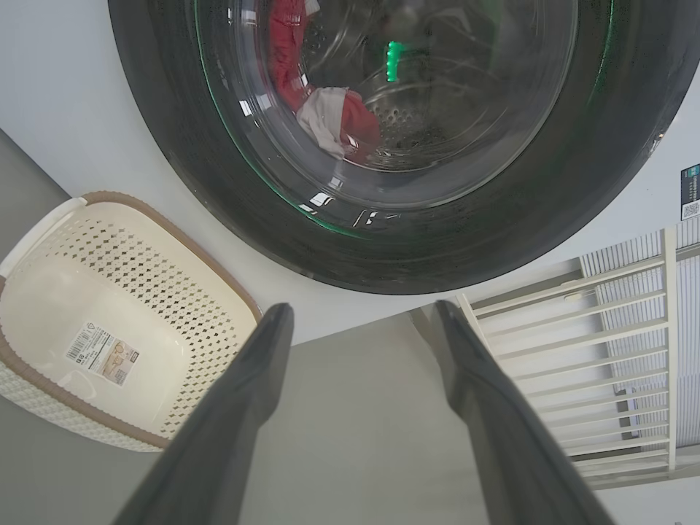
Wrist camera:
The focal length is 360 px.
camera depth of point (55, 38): 33.8 cm
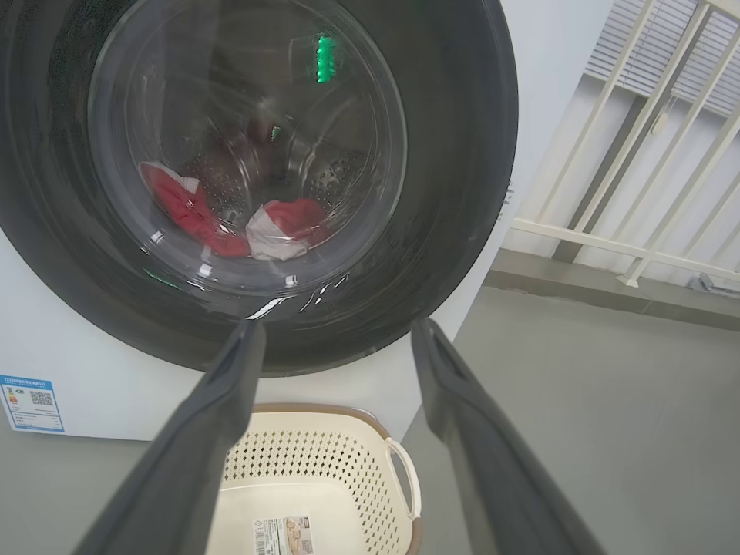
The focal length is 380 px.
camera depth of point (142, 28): 28.2 cm
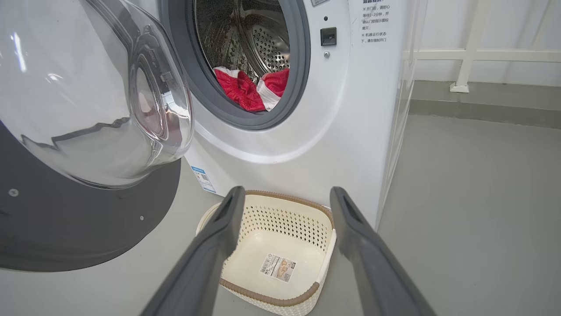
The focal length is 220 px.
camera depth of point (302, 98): 36.8 cm
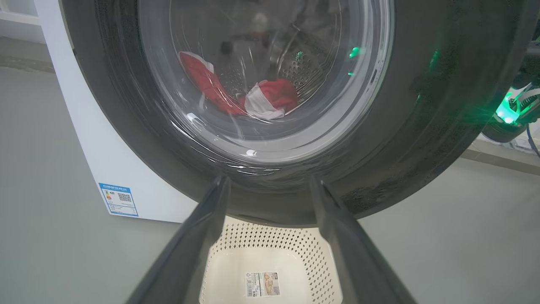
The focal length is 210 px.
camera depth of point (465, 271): 59.3 cm
